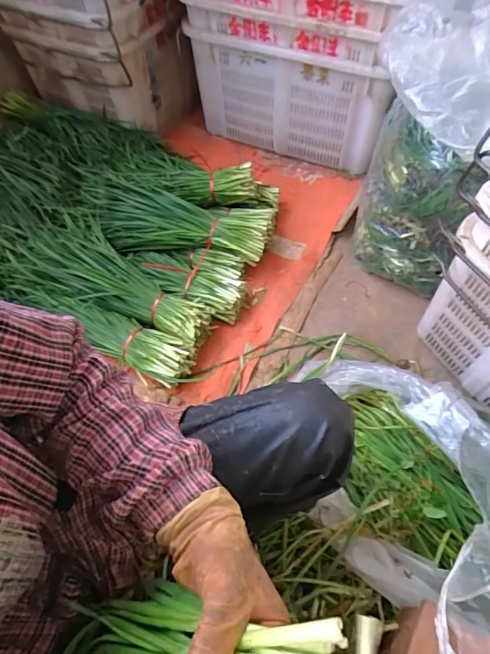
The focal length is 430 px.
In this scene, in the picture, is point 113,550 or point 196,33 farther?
point 196,33

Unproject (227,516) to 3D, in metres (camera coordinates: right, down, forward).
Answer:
(-0.014, 0.150, 0.340)

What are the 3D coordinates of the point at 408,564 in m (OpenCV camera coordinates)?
(0.261, 0.378, 0.685)

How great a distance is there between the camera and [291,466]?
1.605 ft

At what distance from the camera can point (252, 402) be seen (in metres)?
0.516

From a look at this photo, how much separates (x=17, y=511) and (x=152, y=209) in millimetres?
889

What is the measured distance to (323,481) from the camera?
0.496 meters

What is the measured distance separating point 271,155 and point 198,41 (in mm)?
385

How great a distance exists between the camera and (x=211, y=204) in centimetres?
119.1

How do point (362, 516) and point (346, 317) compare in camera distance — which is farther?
point (346, 317)

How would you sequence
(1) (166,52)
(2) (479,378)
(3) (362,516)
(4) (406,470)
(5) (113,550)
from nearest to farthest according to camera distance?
(5) (113,550) < (3) (362,516) < (4) (406,470) < (2) (479,378) < (1) (166,52)

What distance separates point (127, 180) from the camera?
115.7 cm

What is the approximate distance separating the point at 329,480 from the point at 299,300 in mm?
652

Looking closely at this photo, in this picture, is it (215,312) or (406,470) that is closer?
(406,470)

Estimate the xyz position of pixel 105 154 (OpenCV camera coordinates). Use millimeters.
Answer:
(-404, -499, 1239)

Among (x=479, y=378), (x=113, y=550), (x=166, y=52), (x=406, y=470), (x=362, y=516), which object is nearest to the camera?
(x=113, y=550)

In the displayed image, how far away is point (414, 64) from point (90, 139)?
89.8cm

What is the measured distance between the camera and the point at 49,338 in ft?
1.217

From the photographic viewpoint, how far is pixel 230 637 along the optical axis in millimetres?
259

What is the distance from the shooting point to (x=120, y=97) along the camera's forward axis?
3.980 ft

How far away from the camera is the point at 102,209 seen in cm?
111.5

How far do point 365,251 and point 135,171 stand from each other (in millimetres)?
676

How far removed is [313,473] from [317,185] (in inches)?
40.31
